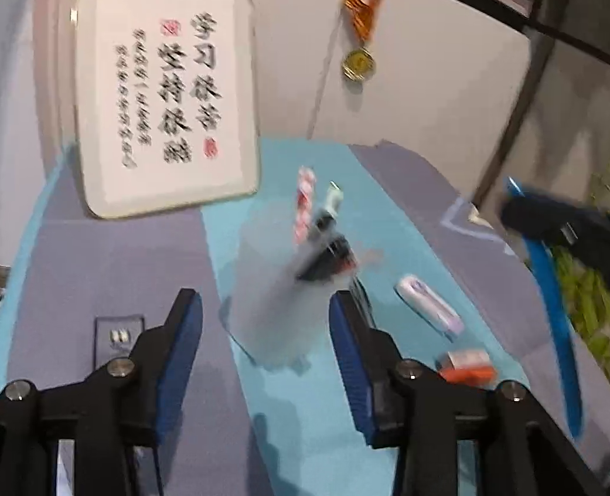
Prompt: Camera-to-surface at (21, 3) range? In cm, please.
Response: 33.8

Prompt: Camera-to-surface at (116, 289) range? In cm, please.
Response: 26.0

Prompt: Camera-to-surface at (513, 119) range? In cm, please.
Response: 82.3

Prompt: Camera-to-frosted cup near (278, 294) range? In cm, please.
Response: 20.0

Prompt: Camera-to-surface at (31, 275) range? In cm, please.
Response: 23.7

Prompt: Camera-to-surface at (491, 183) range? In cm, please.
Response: 97.3

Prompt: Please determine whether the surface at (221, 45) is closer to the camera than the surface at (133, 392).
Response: no

